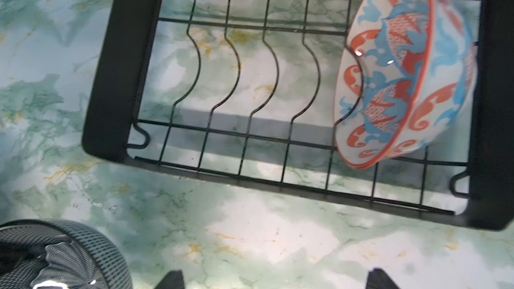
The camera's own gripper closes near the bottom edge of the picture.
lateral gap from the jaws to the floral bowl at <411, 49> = 10.7 cm to the right
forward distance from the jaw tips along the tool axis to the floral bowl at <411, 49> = 15.3 cm
